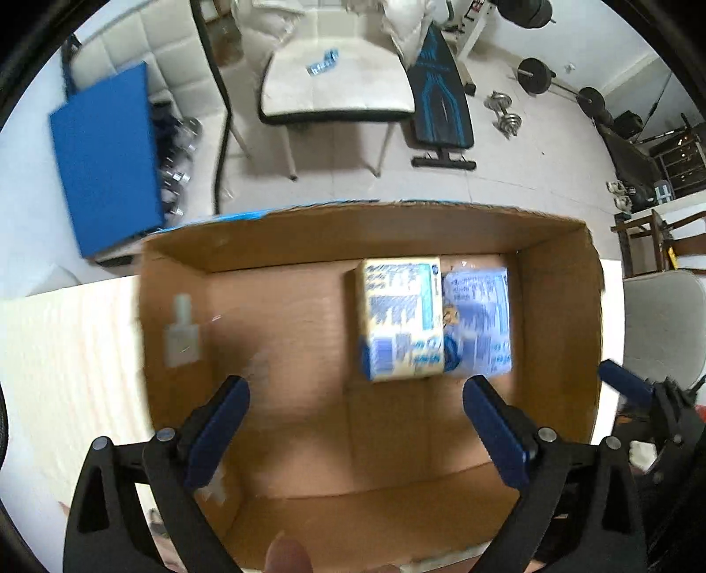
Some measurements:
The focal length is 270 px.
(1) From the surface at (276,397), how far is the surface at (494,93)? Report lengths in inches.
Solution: 63.6 in or so.
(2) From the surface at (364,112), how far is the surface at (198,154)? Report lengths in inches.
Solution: 16.9 in or so.
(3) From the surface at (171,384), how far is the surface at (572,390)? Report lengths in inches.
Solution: 12.7 in or so.
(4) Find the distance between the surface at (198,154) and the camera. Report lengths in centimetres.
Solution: I'd say 51.5 cm.
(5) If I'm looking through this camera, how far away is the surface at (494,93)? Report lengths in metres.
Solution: I'd say 0.973 m.
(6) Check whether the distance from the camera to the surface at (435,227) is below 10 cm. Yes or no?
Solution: No
